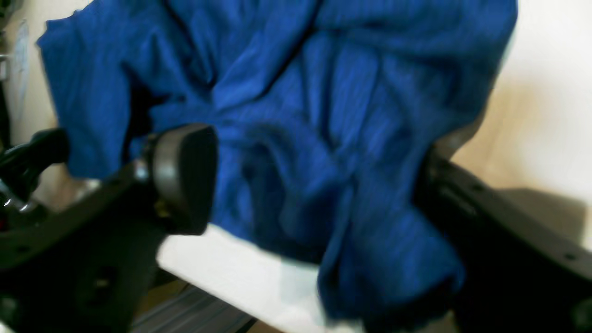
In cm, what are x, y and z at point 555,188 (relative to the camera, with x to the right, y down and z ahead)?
(8.2, 0.7, 7.9)

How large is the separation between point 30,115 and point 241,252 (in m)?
0.419

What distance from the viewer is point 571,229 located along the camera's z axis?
7.9 centimetres

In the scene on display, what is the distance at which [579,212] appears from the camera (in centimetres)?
7.7

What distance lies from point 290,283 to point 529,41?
0.148 m

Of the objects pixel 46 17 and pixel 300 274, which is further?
pixel 46 17

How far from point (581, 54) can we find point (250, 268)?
175 mm

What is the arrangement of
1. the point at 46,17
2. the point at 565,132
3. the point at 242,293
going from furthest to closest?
the point at 46,17, the point at 242,293, the point at 565,132

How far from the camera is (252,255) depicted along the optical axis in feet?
0.526

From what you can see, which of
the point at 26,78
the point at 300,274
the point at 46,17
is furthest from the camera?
the point at 26,78

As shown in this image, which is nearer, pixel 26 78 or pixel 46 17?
pixel 46 17

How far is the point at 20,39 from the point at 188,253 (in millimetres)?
385

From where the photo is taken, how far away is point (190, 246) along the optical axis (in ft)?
0.652

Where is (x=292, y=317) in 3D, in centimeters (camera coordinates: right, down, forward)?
(-0.3, 9.0, 15.0)

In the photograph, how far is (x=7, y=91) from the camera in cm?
41.0

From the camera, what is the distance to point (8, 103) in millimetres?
421

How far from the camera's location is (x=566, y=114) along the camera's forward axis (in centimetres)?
7.4

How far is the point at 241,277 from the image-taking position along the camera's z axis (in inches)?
6.73

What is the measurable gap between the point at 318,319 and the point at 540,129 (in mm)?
130

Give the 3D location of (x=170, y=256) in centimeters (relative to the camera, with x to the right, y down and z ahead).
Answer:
(-10.9, 7.8, 21.9)

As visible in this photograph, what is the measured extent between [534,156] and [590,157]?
0.49 inches

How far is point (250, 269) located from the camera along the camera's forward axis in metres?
0.164
